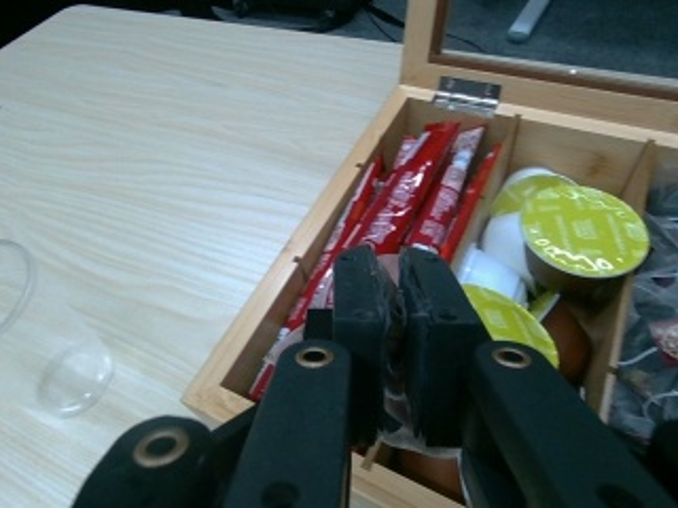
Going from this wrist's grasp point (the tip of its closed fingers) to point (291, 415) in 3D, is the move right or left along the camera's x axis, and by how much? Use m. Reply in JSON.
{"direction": "left", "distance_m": 0.016}

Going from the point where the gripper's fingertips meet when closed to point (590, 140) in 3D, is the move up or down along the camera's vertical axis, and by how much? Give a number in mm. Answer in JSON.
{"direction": "up", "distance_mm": 70}

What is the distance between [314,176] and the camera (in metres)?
0.366

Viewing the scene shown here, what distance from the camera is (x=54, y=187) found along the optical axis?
1.312 feet

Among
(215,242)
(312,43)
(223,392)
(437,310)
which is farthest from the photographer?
(312,43)

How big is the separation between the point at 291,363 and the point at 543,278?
0.168m

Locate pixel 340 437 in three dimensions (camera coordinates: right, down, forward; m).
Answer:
(0.000, 0.023, 0.057)

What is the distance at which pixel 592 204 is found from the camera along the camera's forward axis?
0.207 metres

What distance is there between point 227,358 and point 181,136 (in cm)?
28.8

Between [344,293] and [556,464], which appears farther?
[344,293]

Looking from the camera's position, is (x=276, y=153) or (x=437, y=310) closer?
(x=437, y=310)

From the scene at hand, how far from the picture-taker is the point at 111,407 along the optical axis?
0.883 feet

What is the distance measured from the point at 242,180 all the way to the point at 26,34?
1.493 feet

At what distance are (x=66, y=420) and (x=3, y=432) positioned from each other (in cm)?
3.8

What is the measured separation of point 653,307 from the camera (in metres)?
0.202

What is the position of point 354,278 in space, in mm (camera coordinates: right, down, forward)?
(3, 5, 97)

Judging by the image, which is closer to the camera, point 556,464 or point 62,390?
point 556,464

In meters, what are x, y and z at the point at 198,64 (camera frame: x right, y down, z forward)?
(-0.151, -0.204, 0.495)

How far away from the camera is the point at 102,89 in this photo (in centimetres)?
48.9

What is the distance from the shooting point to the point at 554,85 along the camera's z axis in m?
0.259

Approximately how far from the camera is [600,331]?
0.199 m

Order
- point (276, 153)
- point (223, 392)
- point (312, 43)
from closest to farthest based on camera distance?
point (223, 392), point (276, 153), point (312, 43)

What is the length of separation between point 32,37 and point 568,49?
151.7 centimetres

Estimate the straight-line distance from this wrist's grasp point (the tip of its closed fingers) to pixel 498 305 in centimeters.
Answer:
10.4

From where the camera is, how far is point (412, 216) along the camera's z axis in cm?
22.9

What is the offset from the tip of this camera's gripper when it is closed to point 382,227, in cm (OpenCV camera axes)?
(1.1, -1.9, 11.0)
